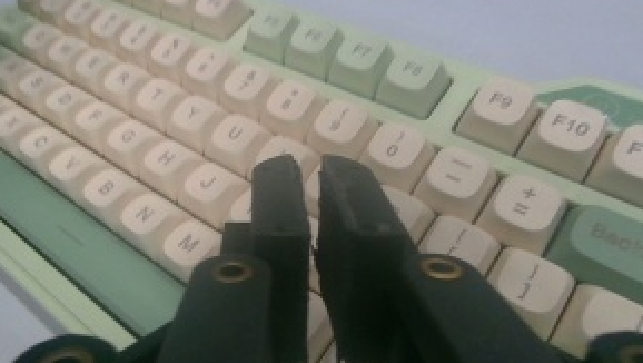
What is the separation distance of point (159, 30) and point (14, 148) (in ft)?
0.23

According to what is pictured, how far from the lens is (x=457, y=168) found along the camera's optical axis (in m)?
0.14

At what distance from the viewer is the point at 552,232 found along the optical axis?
128 millimetres

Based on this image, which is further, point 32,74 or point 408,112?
point 32,74

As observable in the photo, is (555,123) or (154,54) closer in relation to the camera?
(555,123)

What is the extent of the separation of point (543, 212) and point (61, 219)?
5.47 inches

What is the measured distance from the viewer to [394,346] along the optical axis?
7.9cm

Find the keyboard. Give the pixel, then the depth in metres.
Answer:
(136,101), 0.170 metres

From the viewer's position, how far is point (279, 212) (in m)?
0.08

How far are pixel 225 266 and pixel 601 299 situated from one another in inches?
3.56

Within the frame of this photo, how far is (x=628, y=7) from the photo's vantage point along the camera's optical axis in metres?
0.22

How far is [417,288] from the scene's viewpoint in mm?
70

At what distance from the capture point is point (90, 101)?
17.3 centimetres

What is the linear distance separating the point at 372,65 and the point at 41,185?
0.12m

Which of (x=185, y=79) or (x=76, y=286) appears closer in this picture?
(x=76, y=286)

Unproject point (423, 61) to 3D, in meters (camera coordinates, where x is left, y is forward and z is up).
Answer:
(-0.031, 0.157, 0.037)

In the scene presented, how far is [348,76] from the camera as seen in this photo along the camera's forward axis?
0.536 ft

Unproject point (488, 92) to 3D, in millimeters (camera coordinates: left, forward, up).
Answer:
(-48, 147, 26)
